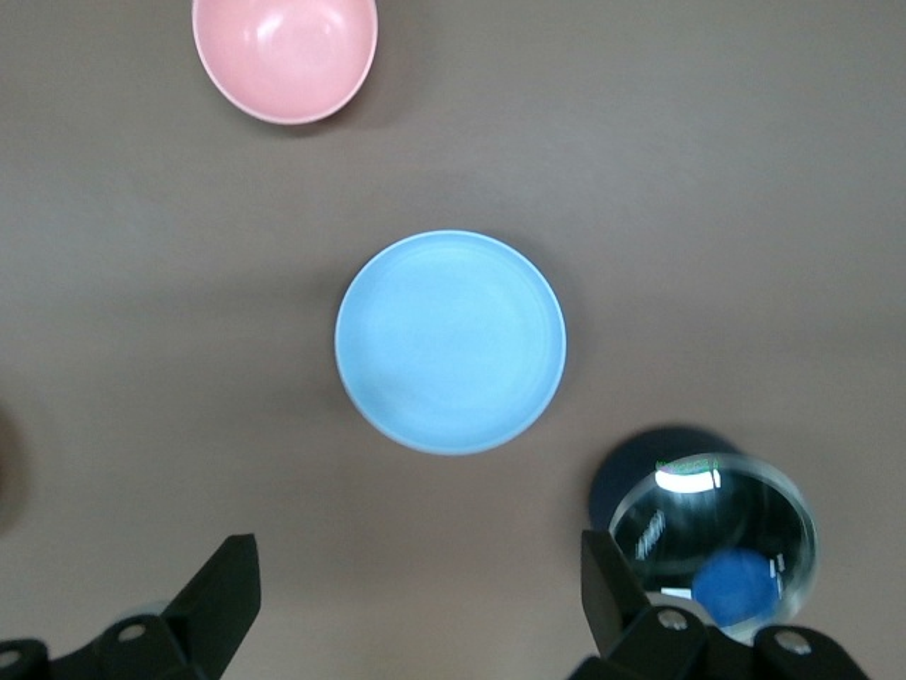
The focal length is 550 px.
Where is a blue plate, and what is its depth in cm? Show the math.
Position in the image: (450, 332)
Endpoints: (336, 342), (565, 342)
Size in pixels = 565 - 336 = 229 px
True size ~ 19.9 cm
Depth = focal length * true size / size in pixels = 550 * 19.9 / 229 = 47.8 cm
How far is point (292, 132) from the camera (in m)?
0.463
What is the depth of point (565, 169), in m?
0.462
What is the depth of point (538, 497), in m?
0.524
